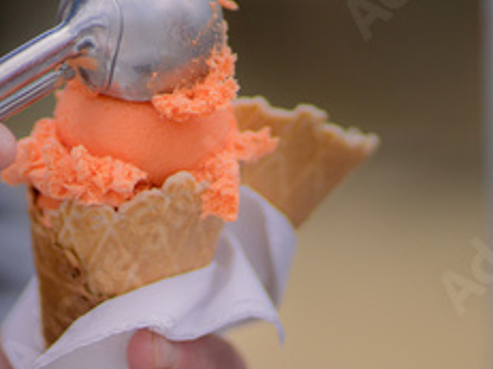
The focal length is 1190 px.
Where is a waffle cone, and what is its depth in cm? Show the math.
Position in the image: (176, 214)
Endpoints: (39, 286), (376, 137)
Apparent size = √((376 - 39)² + (286 - 137)²) = 368 px
True size ≈ 11.2 cm
Distance = focal length × true size / apparent size = 1190 × 11.2 / 368 = 36.2 cm
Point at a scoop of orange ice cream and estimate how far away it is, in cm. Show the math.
Position in the image: (141, 143)
Endpoints: (5, 169), (265, 129)
Apparent size = √((265 - 5)² + (169 - 129)²) = 263 px
True size ≈ 7.7 cm
Distance = focal length × true size / apparent size = 1190 × 7.7 / 263 = 34.8 cm
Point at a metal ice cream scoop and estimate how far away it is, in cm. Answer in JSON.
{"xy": [92, 39], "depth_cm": 32.4}
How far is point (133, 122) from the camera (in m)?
0.344
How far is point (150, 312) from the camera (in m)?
0.345
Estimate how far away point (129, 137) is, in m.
0.345
